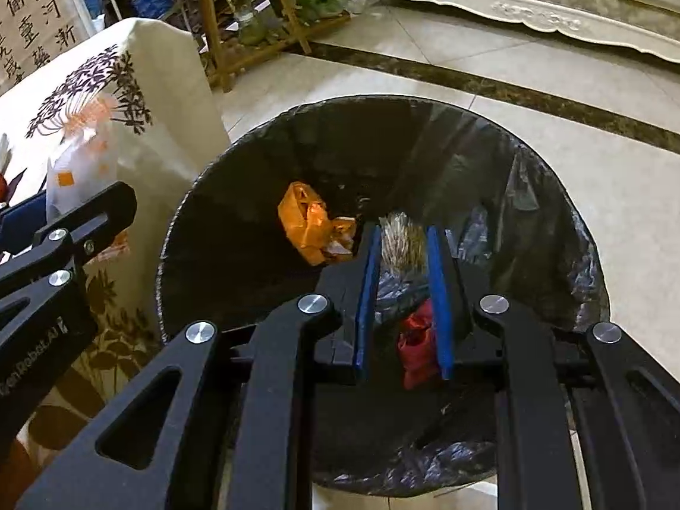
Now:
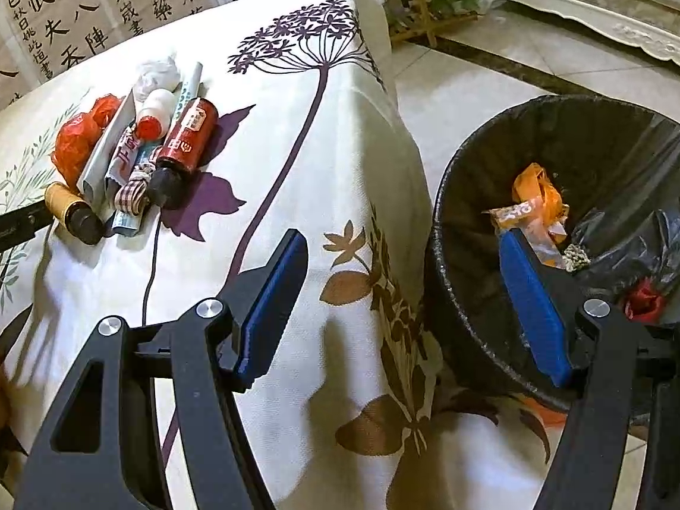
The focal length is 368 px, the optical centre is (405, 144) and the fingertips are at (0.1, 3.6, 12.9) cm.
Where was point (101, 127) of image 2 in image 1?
out of view
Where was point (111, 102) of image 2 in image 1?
out of view
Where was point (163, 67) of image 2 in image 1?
out of view
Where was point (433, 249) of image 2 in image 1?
[157, 288]
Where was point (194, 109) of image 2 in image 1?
out of view
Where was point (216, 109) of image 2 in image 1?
[2, 176]
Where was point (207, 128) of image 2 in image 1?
out of view
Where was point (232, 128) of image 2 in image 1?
[12, 192]
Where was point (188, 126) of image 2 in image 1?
out of view
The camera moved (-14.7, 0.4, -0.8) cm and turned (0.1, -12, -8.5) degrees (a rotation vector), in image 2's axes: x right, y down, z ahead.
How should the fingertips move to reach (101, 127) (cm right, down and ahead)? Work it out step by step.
In image 1: out of view, so can't triangulate
Depth by eye ≈ 20.0 cm
Right of the camera ≈ -22.2 cm
Down from the camera ≈ -1.2 cm
From the fingertips = (right, down, depth) - fingertips = (-22.2, -1.2, 20.0) - (0.1, 3.6, 12.9) = (-22.3, -4.8, 7.1) cm
Between the fingers? no
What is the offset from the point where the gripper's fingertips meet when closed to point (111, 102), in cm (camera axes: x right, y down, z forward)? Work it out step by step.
In image 1: out of view, so can't triangulate
Depth by eye ≈ 21.1 cm
Right of the camera ≈ -22.2 cm
Down from the camera ≈ -3.2 cm
From the fingertips = (right, down, depth) - fingertips = (-22.2, -3.2, 21.1) - (0.1, 3.6, 12.9) = (-22.3, -6.8, 8.2) cm
Between the fingers? no
